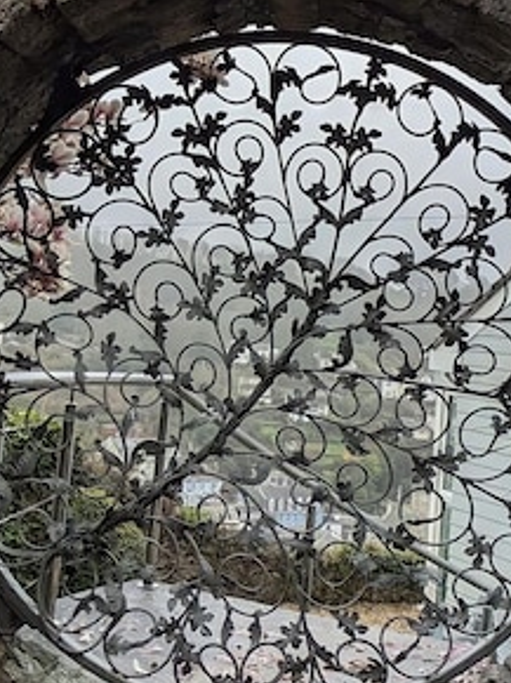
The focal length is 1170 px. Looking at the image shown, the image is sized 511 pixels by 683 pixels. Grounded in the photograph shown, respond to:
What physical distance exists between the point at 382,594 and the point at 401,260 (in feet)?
10.5

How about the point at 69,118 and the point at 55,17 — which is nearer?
the point at 55,17

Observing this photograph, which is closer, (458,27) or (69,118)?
(458,27)

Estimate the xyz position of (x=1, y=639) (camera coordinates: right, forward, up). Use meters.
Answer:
(-0.56, 2.70, -0.66)

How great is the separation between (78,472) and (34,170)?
839 mm

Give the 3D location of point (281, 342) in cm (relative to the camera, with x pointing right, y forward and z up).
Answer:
(7, 300, 0)

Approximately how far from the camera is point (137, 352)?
9.48 ft

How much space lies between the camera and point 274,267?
2.85m

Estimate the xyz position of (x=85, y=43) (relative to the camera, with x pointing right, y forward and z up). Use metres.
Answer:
(-0.40, 2.68, 0.69)

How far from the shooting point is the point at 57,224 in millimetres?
2929

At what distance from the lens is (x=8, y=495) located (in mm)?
2883

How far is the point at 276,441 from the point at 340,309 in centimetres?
36

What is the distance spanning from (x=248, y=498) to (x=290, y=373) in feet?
1.04

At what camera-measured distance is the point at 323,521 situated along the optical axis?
2962 mm

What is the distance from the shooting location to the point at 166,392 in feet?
9.67

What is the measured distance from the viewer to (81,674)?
2.85 meters

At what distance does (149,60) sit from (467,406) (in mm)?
3681

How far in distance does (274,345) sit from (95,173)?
2.03ft

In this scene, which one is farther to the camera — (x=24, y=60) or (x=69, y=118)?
(x=69, y=118)

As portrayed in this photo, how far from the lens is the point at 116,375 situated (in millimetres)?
3352

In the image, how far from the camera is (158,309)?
288 cm
